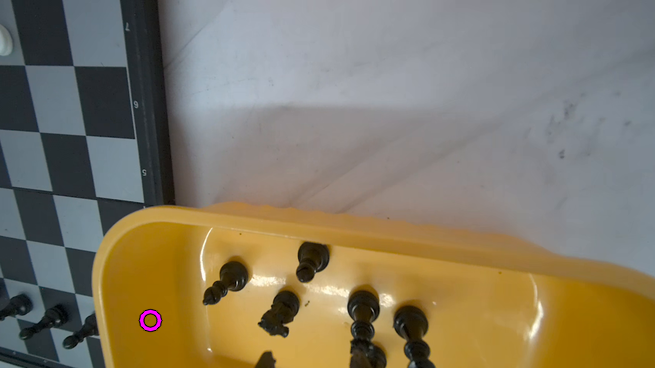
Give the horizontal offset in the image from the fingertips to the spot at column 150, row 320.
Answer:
Left by 0.094 m
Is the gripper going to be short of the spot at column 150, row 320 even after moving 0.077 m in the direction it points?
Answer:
No
